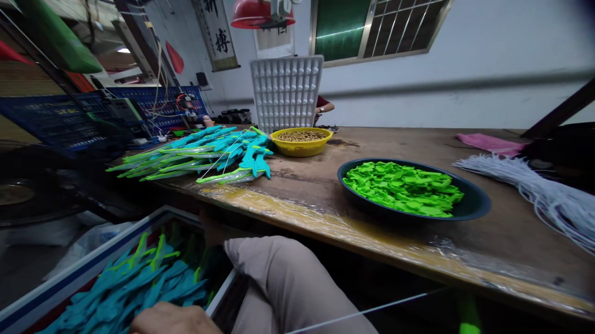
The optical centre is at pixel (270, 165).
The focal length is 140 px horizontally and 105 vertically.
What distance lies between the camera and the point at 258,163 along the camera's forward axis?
62.0 centimetres

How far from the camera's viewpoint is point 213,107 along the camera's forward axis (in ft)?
9.386

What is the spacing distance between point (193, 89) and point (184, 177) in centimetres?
156.3

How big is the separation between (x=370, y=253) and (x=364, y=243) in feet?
0.089

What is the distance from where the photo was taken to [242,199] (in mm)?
478

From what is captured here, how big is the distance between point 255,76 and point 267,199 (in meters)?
0.833

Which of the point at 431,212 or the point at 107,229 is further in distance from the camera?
the point at 107,229

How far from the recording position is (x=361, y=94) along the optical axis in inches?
69.65

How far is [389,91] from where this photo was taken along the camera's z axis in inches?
67.11

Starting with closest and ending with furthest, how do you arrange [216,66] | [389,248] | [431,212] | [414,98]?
[389,248]
[431,212]
[414,98]
[216,66]

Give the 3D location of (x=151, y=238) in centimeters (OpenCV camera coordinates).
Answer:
(-67.9, 55.2, 82.3)

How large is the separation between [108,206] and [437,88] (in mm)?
3563

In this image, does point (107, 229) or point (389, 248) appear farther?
point (107, 229)

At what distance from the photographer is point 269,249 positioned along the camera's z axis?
359mm

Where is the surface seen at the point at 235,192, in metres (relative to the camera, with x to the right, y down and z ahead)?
(-0.124, 0.124, 0.514)

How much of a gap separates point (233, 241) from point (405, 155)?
2.879 feet

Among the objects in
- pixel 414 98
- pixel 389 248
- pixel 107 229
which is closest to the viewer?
pixel 389 248

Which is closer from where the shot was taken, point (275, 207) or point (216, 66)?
point (275, 207)

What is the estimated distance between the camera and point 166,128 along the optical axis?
4.801 ft

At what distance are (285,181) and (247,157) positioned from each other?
205mm

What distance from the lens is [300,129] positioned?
88.8 centimetres

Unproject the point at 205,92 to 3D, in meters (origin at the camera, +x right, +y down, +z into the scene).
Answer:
(-1.205, -1.793, 2.650)

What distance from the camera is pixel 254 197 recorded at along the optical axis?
48.4 cm
